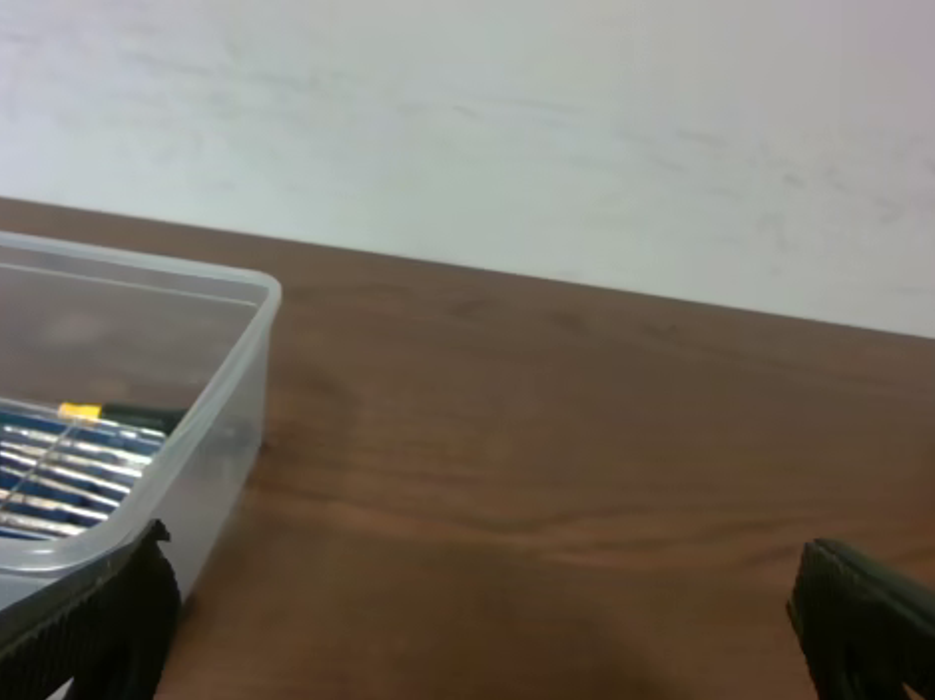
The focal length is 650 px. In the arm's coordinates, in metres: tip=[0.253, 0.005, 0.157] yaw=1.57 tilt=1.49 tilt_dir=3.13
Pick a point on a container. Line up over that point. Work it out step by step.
Container: pixel (16, 318)
Where the gripper would land: below the image
Gap right in the image ≈ -0.227 m
Gap up in the image ≈ 0.225 m
Image right, in the arm's axes = (cos(yaw), sin(yaw)) = (cos(1.57), sin(1.57)) = (0.001, 1.000)
Image up, in the arm's axes = (-sin(yaw), cos(yaw)) = (-1.000, 0.001)
Move = gap right * image right + gap up * image up = -0.227 * (0.001, 1.000) + 0.225 * (-1.000, 0.001) = (-0.225, -0.227) m
New position = tip + move = (0.253, 0.005) + (-0.225, -0.227) = (0.028, -0.222) m
Distance to move = sqrt((-0.225)^2 + (-0.227)^2) = 0.320 m
Lined up before moving (within 0.02 m)? 0.320 >= 0.02, so no
